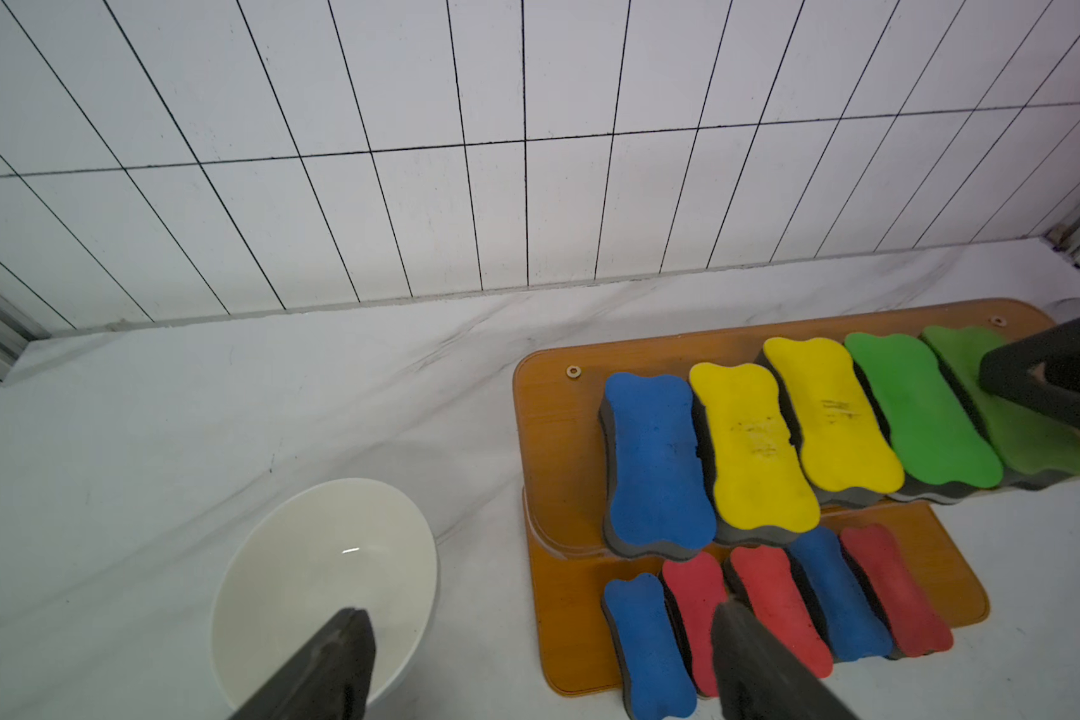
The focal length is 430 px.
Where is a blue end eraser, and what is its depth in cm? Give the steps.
Location: (855, 634)
Opposite edges: (811, 613), (860, 587)
Apparent size = sqrt((860 - 811)**2 + (613 - 587)**2) = 55 px
Physical size ~ 3.3 cm
Depth = focal length * physical size / apparent size = 430 * 3.3 / 55 = 25.8 cm
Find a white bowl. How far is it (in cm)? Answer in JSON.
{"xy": [340, 549], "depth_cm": 28.6}
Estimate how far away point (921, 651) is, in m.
0.239
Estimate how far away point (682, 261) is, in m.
0.476
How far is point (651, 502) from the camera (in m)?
0.153
